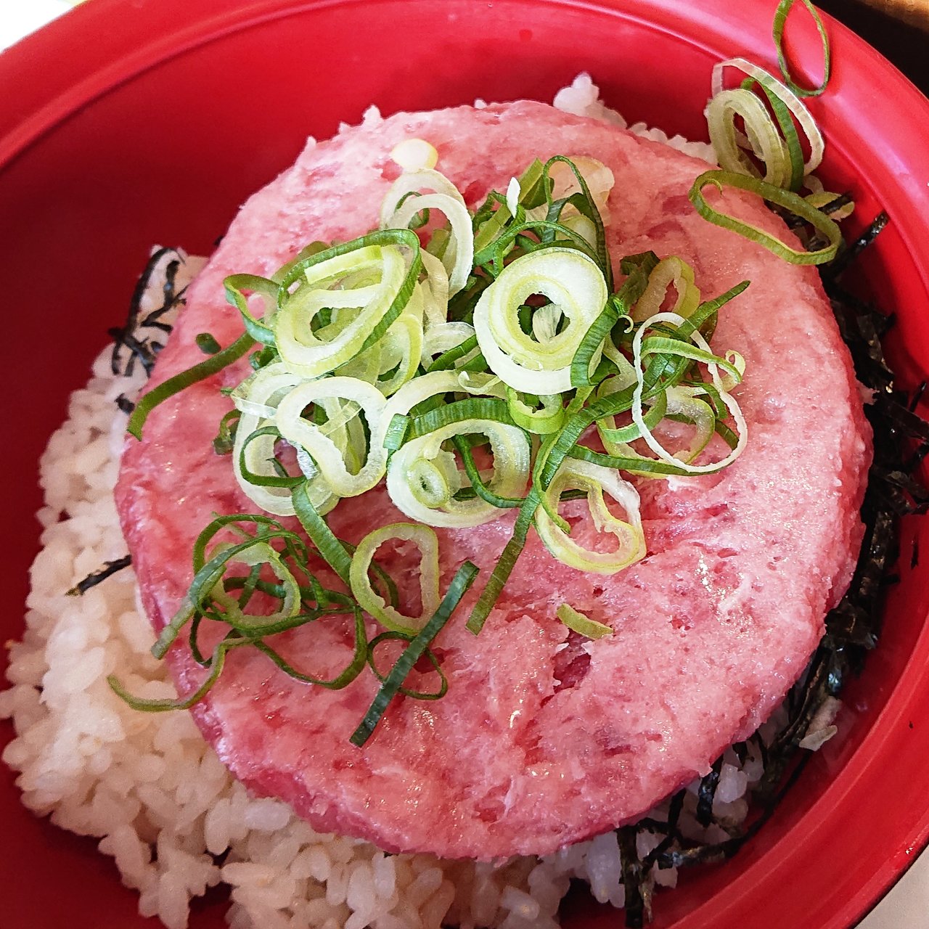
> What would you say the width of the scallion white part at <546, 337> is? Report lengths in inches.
Around 0.8 inches
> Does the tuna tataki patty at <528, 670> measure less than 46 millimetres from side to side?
No
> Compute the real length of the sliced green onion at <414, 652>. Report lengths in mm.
Around 27 millimetres
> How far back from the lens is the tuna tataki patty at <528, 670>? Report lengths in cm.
Around 15.2 centimetres
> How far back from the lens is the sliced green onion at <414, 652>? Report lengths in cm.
Around 15.1 centimetres
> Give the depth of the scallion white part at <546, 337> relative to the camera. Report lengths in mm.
Around 154 millimetres
